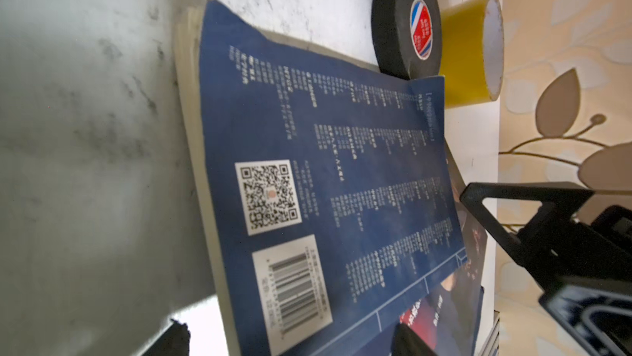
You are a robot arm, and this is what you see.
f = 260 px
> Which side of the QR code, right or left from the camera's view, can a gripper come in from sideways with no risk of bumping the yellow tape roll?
left
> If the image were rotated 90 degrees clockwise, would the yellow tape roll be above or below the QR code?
below
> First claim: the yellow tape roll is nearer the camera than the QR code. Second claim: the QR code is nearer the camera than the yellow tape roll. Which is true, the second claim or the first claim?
the second claim
